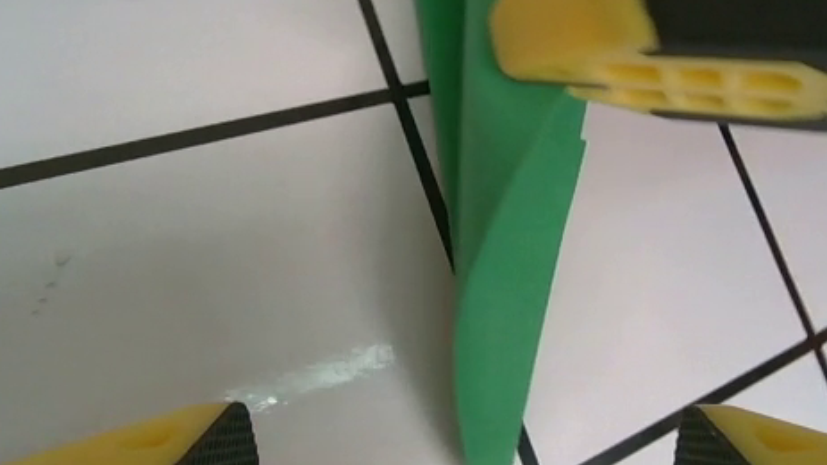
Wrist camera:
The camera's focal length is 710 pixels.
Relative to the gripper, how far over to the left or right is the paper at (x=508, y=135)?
right by 0.009 m
